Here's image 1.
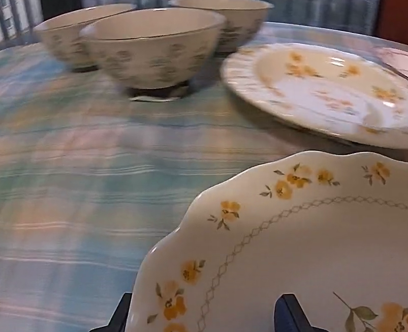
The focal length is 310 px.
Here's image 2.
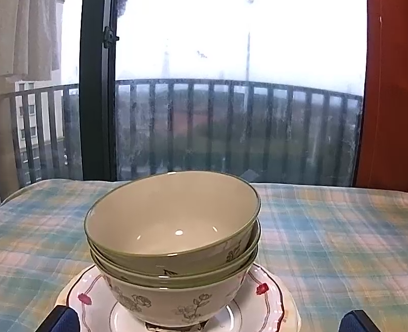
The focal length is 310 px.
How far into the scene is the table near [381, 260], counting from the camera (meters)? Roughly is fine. Approximately 0.39 m
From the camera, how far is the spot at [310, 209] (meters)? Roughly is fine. Approximately 0.57 m
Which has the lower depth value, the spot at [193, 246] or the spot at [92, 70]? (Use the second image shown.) The spot at [193, 246]
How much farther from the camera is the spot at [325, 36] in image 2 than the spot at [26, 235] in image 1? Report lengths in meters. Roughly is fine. 0.58 m
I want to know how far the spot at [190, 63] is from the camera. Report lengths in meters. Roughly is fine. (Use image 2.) Approximately 0.80 m
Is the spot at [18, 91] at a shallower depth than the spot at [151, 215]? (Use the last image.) No
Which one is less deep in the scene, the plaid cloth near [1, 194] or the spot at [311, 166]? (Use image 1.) The spot at [311, 166]
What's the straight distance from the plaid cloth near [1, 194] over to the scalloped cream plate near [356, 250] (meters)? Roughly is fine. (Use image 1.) Approximately 0.23 m
